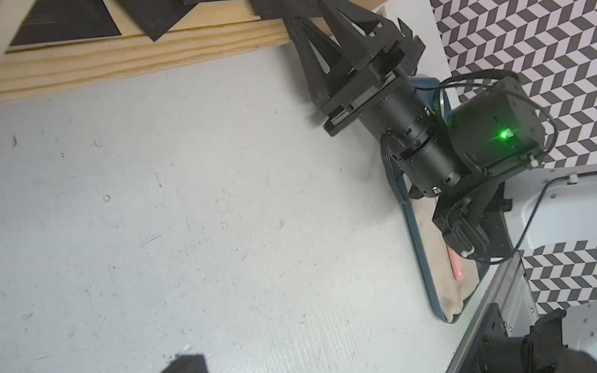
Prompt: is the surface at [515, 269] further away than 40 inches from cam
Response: no

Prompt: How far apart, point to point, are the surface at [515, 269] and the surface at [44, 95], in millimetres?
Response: 786 millimetres

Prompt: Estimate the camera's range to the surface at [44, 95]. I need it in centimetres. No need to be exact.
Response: 22 centimetres

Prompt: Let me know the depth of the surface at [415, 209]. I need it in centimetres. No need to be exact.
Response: 45 centimetres

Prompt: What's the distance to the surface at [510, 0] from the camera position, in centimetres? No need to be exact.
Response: 60 centimetres

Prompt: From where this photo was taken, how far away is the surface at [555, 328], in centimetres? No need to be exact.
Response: 41 centimetres

